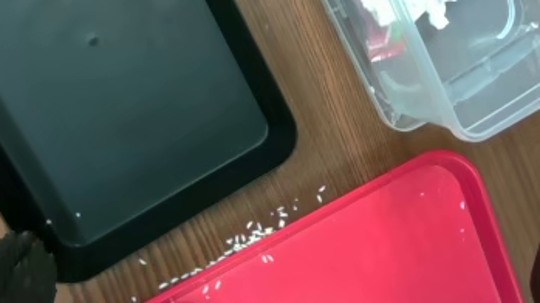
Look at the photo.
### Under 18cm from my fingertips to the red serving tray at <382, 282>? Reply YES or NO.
NO

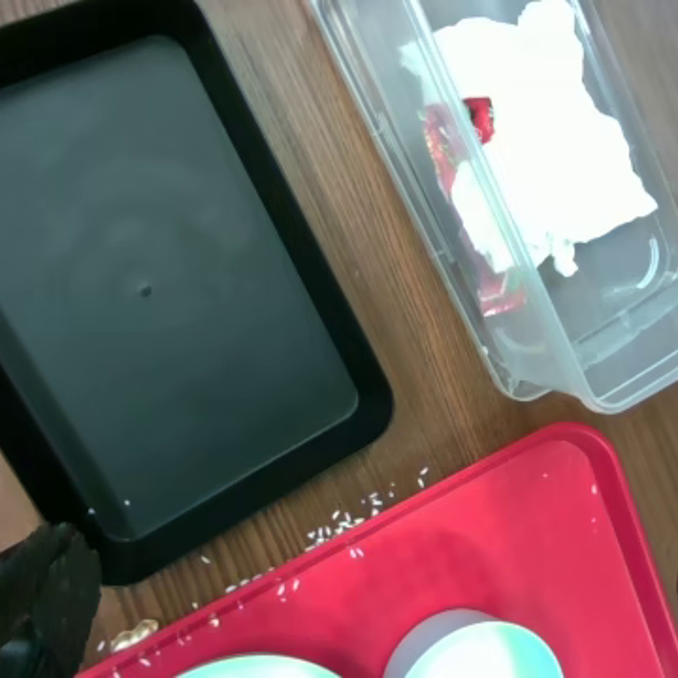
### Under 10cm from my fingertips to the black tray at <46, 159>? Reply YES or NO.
NO

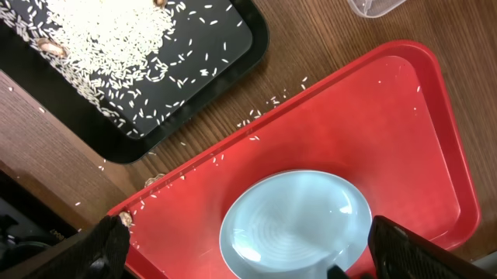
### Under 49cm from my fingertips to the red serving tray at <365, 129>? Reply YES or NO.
YES

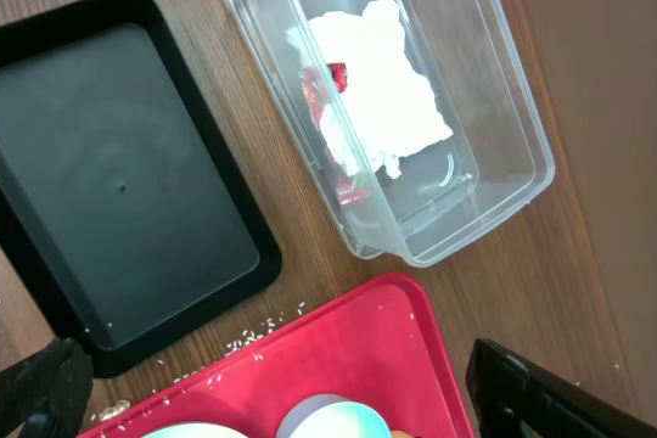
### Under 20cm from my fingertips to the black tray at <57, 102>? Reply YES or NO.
NO

